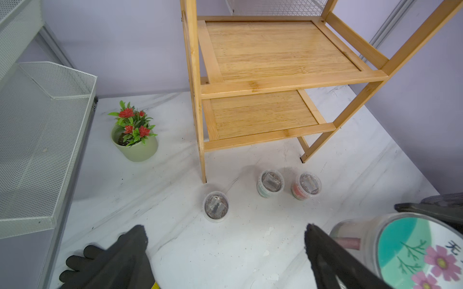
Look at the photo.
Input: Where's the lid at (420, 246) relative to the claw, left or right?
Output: right
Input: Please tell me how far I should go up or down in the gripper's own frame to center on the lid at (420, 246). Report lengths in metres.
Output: down by 0.04
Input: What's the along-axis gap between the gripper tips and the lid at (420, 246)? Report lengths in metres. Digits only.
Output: 0.02
